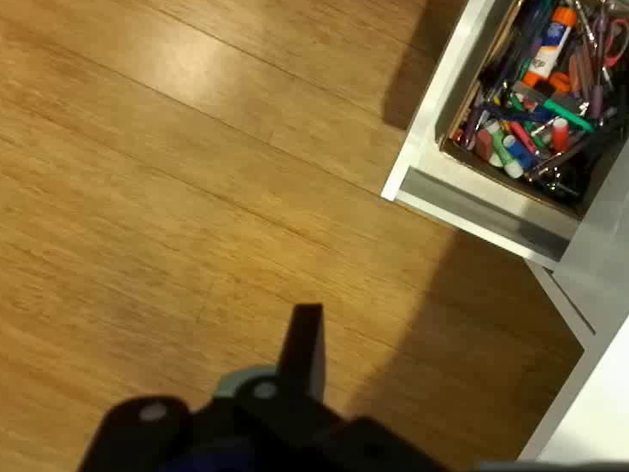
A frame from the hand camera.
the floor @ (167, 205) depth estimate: 1.3 metres
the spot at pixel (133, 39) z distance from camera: 1.2 metres
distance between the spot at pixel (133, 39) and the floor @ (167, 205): 0.3 metres
